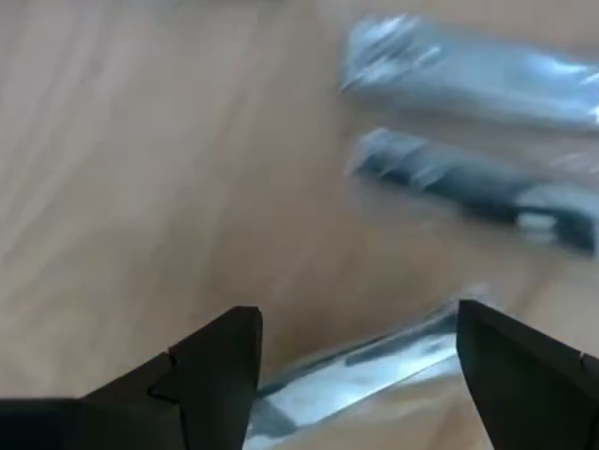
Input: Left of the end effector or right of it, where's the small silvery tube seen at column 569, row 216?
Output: right
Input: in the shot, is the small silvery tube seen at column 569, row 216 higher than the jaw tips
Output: yes
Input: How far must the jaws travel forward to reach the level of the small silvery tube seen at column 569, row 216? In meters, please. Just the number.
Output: 0.008
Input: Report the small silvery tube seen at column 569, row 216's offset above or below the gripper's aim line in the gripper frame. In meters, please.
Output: 0.024 up
